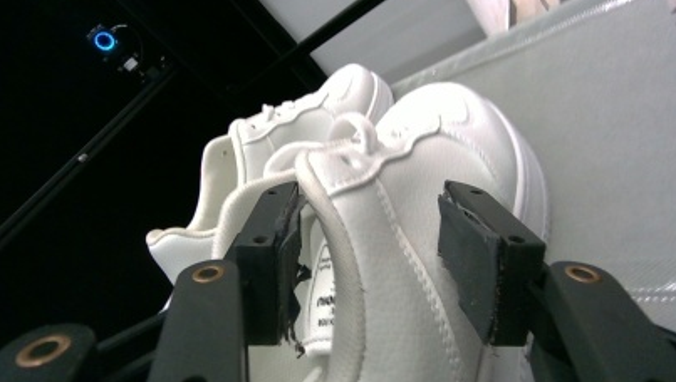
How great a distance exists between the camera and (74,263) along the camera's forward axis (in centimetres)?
100.2

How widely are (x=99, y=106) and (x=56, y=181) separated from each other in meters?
0.269

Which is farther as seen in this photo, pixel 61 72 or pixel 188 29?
pixel 188 29

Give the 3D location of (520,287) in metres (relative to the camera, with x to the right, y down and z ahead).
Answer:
(0.036, 0.019, 0.072)

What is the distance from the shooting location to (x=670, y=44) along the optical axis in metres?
0.191

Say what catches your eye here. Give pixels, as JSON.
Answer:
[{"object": "white leather low-top sneaker", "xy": [421, 265]}]

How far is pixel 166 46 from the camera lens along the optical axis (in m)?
1.231

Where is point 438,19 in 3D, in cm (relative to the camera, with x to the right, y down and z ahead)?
(38.6, -65.9, 138.4)

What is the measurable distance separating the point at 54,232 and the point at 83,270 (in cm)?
12.8

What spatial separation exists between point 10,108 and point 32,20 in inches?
10.77

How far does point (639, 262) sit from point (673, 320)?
2.4 cm

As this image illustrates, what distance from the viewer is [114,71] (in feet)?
3.850

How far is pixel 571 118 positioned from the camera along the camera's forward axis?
205 mm

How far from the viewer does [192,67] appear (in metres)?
1.279

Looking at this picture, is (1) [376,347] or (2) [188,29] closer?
(1) [376,347]

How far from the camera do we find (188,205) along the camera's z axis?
48.84 inches

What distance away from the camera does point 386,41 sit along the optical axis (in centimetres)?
151.4

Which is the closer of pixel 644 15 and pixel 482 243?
pixel 482 243
